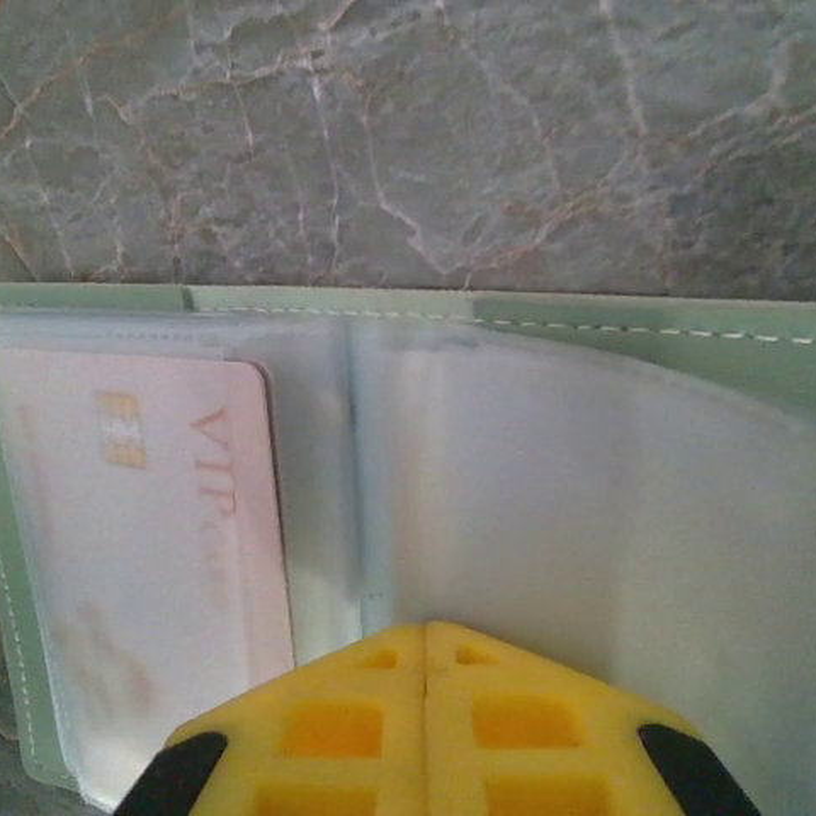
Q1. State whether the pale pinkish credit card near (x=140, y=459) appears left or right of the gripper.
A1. left

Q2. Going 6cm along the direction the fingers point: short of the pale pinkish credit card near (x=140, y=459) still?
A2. nope

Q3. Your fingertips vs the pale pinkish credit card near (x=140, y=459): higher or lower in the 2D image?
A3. lower

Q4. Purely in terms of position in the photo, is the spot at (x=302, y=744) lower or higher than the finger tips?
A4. lower

